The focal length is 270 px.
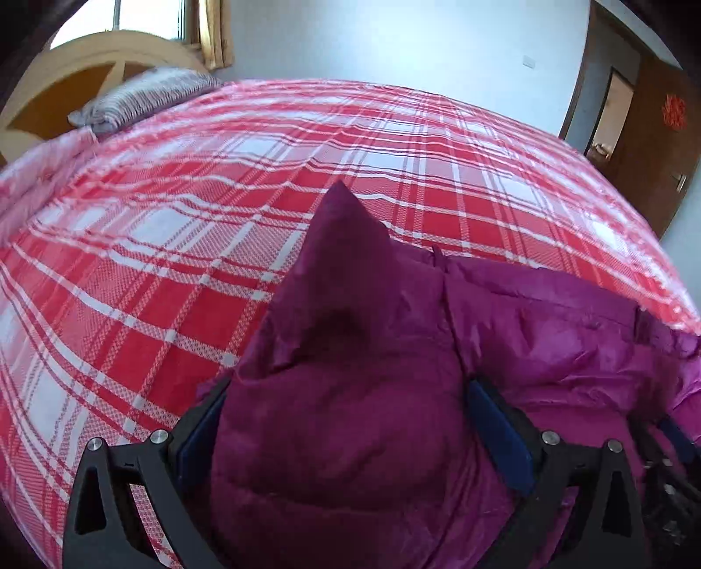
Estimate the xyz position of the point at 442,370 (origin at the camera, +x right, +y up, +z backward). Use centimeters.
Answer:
(3.7, -2.9, -10.6)

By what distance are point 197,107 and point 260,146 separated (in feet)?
1.655

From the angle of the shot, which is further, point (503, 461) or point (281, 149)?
point (281, 149)

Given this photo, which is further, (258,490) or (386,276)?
(386,276)

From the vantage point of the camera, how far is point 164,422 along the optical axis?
0.298 ft

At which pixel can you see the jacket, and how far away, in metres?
(548,333), 0.105 metres

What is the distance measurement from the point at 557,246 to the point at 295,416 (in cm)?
25.8

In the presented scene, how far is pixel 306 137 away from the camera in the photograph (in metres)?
0.291

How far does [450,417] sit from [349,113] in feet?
1.555

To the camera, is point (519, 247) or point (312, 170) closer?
point (519, 247)

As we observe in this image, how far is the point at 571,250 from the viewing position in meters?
0.198

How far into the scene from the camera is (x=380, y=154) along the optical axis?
0.868 feet

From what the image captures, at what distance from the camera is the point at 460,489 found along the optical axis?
0.077 metres

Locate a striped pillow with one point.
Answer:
(145, 99)

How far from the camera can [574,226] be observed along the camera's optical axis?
0.755 ft

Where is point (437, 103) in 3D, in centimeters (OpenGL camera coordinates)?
(24.2, 56.4, -59.2)

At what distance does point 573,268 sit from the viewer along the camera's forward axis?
18.0 centimetres

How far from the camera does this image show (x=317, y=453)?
8.1 cm

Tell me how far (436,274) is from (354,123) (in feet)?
1.109

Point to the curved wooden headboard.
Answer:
[53,101]

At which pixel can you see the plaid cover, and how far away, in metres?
(175, 263), 0.148 metres
